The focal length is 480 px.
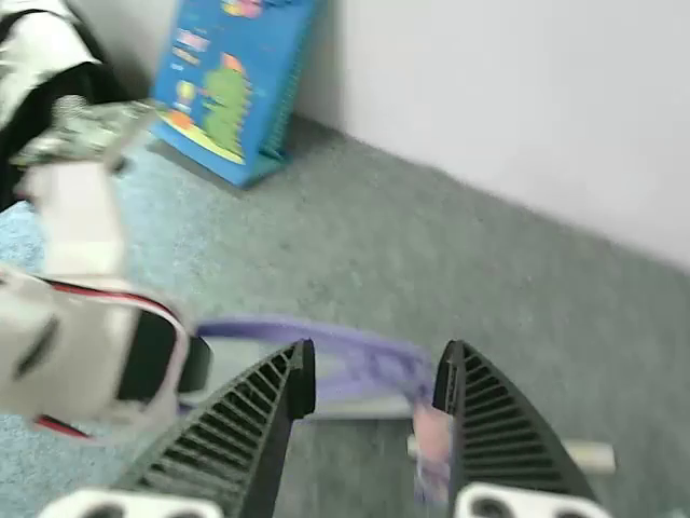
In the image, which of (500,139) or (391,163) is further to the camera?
(391,163)

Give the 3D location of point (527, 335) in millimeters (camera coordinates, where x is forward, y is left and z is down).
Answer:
(414, -146, 64)

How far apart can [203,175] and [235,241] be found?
0.12 metres

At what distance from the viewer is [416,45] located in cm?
50.4

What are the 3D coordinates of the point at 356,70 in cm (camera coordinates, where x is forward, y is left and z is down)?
(57.2, 0.0, -22.2)

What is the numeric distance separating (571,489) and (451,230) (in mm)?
428

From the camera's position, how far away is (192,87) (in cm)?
60.2

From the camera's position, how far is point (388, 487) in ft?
1.13

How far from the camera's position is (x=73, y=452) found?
37.1 centimetres

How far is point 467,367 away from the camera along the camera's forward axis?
0.11 m

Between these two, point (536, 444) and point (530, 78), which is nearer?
point (536, 444)

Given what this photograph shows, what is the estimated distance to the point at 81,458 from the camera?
1.209 feet

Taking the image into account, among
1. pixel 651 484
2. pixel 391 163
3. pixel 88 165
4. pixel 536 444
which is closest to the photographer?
pixel 536 444

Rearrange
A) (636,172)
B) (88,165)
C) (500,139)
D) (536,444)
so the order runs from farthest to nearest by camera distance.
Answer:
(500,139) → (636,172) → (88,165) → (536,444)

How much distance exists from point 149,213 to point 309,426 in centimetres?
30.5

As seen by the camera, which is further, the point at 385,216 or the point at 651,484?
the point at 385,216

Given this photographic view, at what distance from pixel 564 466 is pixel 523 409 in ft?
0.05

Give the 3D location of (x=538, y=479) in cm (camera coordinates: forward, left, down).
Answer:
(8.0, -3.0, 3.6)

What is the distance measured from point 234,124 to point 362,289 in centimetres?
26.3

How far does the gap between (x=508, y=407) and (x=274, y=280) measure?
384 millimetres

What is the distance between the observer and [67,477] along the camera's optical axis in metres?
0.36

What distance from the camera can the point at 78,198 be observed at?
173mm

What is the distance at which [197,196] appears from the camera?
54.6cm
